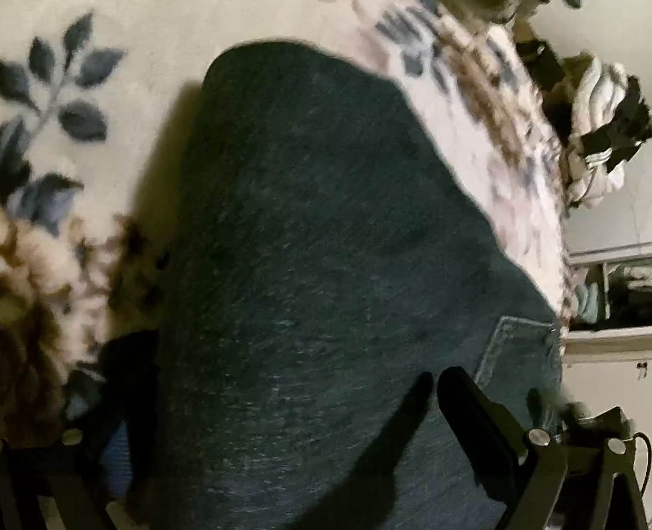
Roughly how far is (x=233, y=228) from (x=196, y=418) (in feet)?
0.147

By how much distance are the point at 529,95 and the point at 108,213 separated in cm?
56.6

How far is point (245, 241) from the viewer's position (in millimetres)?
74

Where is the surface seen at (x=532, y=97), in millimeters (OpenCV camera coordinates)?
(350, -279, 408)

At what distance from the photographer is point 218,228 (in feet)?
0.237

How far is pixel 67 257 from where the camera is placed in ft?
0.239

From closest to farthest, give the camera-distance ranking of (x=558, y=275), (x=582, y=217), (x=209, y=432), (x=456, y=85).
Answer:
(x=209, y=432)
(x=456, y=85)
(x=558, y=275)
(x=582, y=217)

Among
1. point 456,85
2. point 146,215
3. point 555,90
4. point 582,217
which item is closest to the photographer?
point 146,215

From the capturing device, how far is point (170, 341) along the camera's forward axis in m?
0.067

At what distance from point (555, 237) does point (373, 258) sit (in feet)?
1.265

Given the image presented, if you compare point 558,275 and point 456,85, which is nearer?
point 456,85

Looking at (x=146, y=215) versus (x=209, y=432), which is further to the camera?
(x=146, y=215)

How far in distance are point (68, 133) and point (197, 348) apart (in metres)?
0.079

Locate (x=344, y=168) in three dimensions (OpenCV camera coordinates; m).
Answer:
(0.006, -0.029, 0.097)

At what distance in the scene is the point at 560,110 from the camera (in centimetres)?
136.8

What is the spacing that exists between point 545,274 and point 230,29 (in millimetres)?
368

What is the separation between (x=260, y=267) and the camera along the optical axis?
7.5 cm

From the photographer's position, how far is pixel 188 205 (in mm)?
75

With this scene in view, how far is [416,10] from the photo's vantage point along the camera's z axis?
0.187 m

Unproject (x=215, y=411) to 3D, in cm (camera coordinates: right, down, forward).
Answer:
(-2.4, 3.3, 6.4)

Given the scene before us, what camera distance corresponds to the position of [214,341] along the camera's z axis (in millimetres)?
67

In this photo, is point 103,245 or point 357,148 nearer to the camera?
point 103,245
